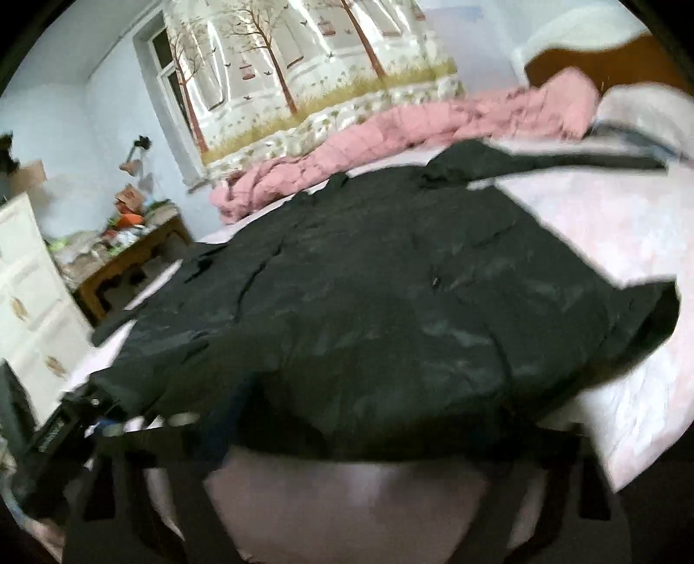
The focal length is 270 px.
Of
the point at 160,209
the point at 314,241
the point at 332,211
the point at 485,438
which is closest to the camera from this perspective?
the point at 485,438

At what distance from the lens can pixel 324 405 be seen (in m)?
0.100

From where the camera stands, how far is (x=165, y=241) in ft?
4.918

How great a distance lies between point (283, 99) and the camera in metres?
1.156

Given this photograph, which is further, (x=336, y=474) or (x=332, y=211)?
(x=332, y=211)

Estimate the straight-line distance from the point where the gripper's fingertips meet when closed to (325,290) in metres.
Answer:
0.059

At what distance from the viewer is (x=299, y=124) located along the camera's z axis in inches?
47.67

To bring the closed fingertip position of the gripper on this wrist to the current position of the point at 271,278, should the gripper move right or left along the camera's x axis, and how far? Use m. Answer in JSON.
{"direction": "left", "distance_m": 0.069}

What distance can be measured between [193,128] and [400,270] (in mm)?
1599

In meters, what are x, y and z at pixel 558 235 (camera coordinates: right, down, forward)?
(0.143, -0.039, 0.134)

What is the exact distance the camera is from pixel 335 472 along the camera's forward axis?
8.2cm

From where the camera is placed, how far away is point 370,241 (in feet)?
0.769

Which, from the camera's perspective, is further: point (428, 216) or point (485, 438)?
point (428, 216)

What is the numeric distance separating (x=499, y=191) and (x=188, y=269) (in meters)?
0.558

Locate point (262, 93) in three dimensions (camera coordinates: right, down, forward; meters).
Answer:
(-0.457, -1.098, 1.114)

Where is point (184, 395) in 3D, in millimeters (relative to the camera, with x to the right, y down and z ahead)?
(-92, 59, 125)

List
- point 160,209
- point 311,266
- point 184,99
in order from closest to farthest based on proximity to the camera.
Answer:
1. point 311,266
2. point 184,99
3. point 160,209

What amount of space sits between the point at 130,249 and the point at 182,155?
0.758 meters

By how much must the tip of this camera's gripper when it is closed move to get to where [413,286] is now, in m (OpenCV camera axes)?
(0.036, -0.040, 0.015)

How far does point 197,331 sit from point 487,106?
3.334 ft

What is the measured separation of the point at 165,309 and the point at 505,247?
41.4cm

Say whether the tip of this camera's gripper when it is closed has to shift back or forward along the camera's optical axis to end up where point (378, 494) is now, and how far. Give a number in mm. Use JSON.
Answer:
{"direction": "back", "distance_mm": 58}

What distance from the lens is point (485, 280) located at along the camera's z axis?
0.129 metres

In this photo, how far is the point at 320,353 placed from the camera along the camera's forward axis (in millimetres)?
119

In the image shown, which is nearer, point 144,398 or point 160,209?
point 144,398

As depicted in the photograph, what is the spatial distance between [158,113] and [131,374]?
1989 mm

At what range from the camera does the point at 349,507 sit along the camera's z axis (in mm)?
70
